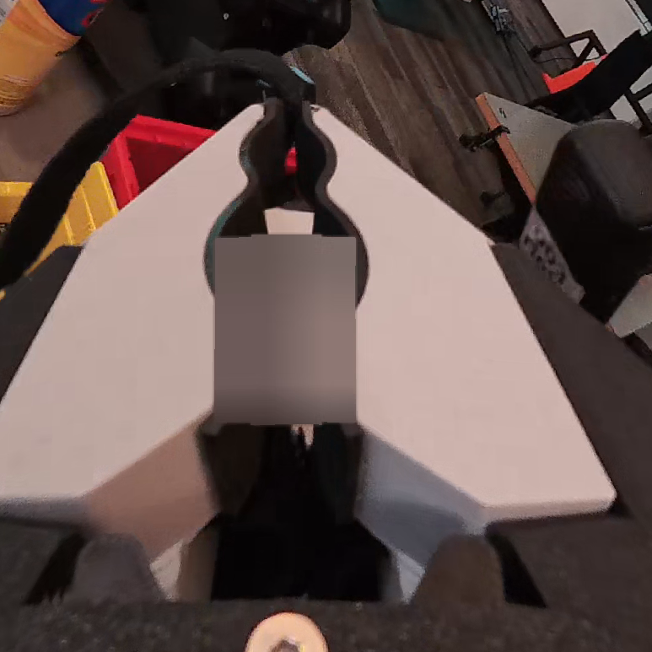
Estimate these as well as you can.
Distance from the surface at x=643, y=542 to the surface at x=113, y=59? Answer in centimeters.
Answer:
71.9 centimeters.
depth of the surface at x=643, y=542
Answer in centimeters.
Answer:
6.8 centimeters.
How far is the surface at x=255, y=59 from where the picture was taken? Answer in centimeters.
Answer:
13.8 centimeters.
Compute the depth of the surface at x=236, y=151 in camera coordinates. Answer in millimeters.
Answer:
112 millimeters.
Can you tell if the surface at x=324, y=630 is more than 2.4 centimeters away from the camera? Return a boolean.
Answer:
True
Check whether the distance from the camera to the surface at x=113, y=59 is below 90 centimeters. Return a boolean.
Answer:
True
